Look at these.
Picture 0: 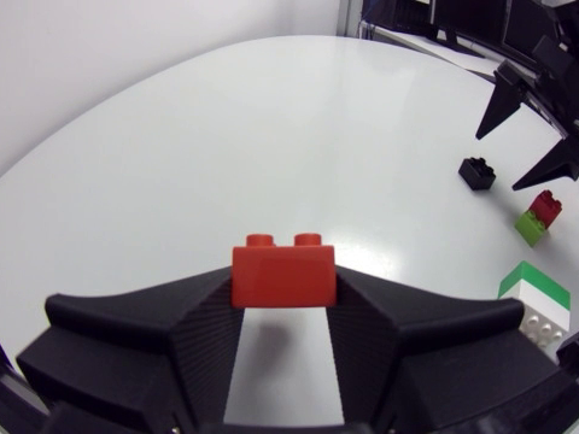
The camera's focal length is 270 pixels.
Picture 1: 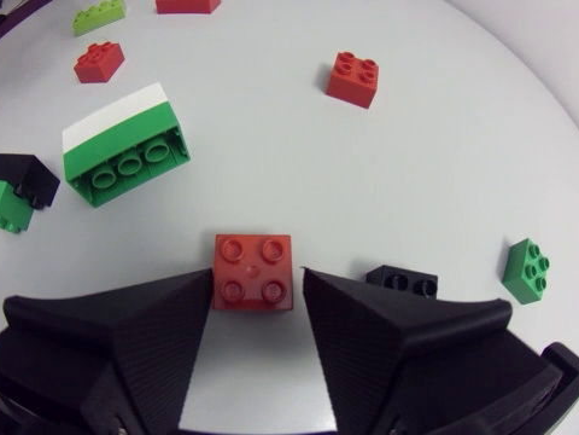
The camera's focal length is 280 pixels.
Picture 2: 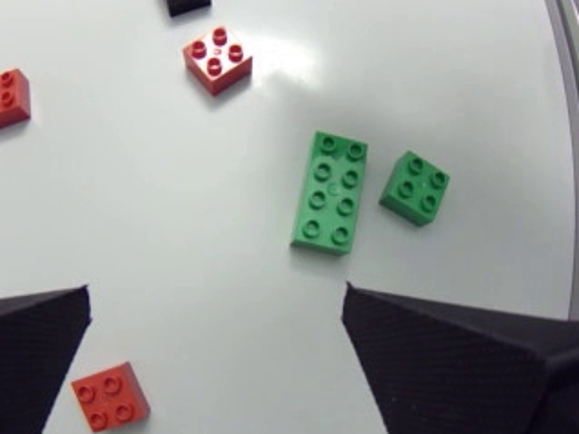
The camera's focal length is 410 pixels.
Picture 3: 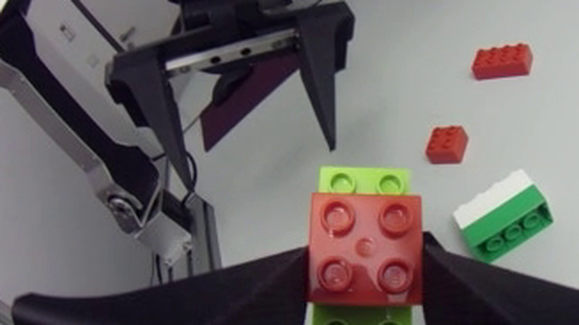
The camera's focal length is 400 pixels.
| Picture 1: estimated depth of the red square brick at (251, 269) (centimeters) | 13.9 |
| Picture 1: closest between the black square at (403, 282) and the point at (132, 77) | black square at (403, 282) |
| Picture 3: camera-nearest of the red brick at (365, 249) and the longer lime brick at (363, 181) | red brick |
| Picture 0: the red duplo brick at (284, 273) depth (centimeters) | 8.8 |
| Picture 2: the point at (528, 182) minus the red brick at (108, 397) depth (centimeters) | 7.9 |
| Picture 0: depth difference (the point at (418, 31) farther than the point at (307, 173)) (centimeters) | 78.8 |
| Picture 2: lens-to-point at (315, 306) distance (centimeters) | 22.9 |
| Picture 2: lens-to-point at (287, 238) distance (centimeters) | 23.4 |
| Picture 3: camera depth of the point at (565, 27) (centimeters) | 35.8 |
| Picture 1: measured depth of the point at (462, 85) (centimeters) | 21.3 |
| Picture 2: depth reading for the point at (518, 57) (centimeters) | 28.8 |
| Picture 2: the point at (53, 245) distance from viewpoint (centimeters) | 21.5 |
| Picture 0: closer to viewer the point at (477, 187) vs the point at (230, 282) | point at (230, 282) |
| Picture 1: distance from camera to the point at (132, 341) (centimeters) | 5.3 |
